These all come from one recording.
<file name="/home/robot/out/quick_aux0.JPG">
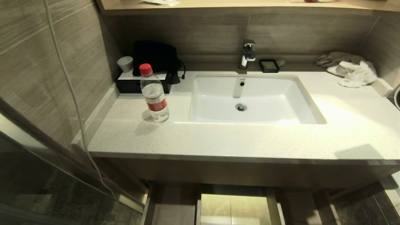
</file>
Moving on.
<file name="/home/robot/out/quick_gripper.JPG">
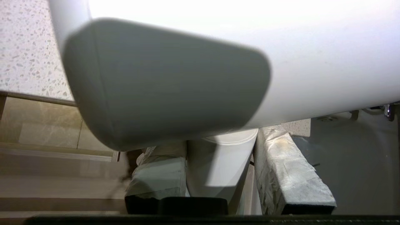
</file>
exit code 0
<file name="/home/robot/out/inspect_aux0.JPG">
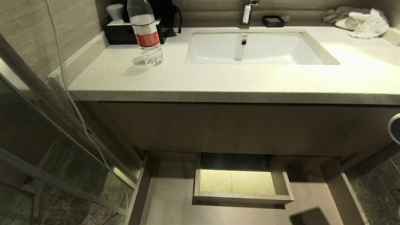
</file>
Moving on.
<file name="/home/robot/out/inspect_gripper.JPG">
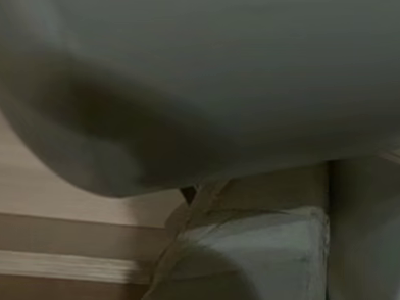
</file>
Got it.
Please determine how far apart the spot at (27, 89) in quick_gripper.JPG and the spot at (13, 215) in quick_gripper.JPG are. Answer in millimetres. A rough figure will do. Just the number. 620
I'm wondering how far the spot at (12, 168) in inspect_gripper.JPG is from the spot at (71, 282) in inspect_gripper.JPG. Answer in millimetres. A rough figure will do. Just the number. 134
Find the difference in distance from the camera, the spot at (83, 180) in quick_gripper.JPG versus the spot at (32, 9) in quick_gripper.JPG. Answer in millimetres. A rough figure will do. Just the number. 477
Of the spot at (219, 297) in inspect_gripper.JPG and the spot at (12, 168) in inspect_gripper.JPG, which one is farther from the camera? spot at (12, 168) in inspect_gripper.JPG
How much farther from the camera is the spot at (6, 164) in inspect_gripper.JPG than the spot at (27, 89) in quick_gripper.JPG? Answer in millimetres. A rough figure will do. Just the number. 405
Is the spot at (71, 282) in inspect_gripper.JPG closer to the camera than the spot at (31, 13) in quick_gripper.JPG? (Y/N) N
